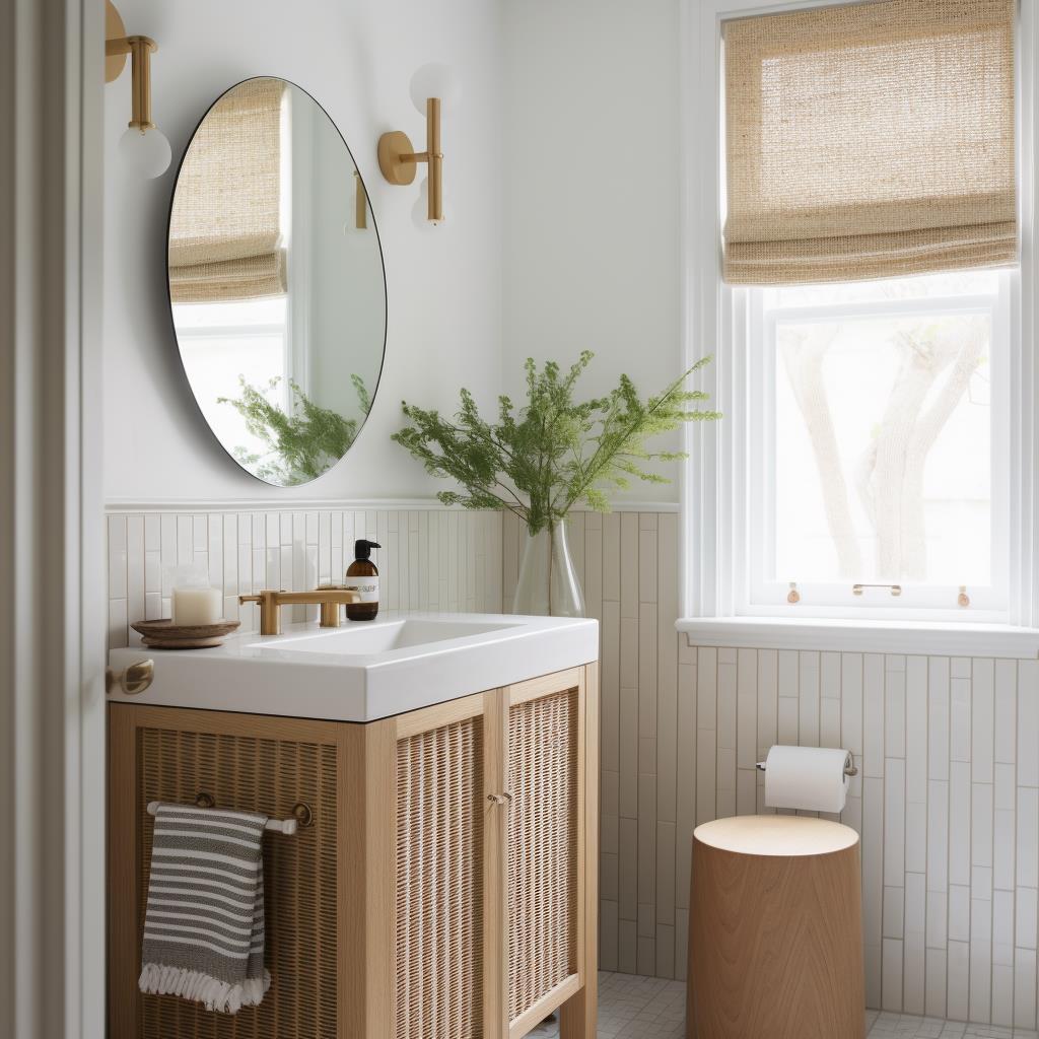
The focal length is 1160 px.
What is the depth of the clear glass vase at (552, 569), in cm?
261.9
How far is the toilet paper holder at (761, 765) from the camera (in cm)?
265.6
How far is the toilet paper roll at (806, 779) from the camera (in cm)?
254.9
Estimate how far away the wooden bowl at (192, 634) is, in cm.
167.9
